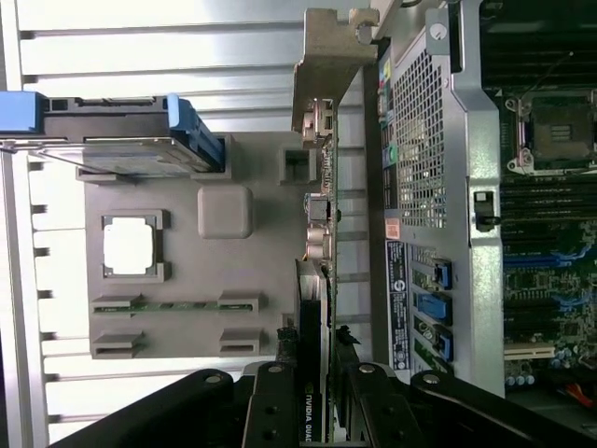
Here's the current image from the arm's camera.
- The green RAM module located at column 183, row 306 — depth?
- 328 millimeters.
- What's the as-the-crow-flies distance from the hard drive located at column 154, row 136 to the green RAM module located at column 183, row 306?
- 185 millimeters.
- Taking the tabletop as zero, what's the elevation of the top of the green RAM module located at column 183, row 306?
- 28 millimeters.
